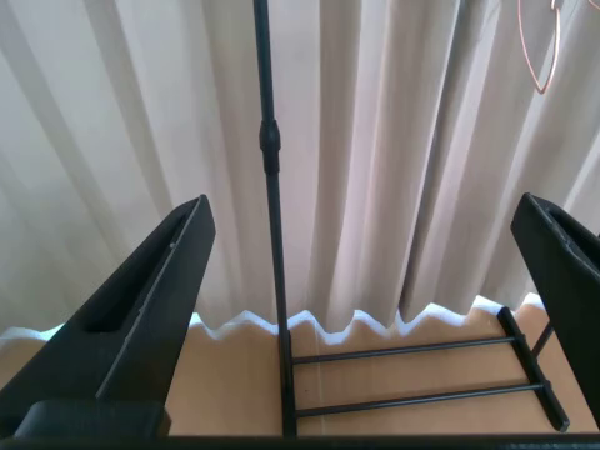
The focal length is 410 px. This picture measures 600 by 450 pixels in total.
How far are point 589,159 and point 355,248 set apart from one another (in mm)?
641

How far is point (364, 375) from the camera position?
1.25 meters

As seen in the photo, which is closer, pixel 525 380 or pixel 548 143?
pixel 548 143

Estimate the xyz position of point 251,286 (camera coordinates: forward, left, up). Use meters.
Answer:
(1.305, 0.148, -0.193)

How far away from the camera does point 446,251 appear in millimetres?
1224

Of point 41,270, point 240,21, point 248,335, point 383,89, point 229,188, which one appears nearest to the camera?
point 240,21

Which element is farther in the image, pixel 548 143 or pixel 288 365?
pixel 288 365

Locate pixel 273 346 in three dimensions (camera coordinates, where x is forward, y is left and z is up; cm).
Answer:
(134.7, 8.5, -39.6)

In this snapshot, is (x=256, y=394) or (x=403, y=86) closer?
(x=403, y=86)

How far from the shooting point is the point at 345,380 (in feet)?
4.06

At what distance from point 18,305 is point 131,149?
72.2 centimetres

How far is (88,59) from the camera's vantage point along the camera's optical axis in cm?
82.5

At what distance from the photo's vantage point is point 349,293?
1276mm

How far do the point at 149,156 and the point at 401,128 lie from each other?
0.58 meters

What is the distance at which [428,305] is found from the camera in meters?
1.39

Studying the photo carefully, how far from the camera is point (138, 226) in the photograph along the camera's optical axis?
111.4 cm

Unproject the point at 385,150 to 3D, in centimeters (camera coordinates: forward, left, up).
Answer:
(98.6, -20.9, 18.2)

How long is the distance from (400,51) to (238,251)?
27.55 inches

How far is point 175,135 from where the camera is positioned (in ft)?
3.02

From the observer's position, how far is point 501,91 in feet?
2.86

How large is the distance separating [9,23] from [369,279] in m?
1.04

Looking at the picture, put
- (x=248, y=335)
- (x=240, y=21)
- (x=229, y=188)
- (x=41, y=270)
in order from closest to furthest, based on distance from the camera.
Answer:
(x=240, y=21), (x=229, y=188), (x=41, y=270), (x=248, y=335)

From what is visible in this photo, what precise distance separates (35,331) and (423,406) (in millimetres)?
1249
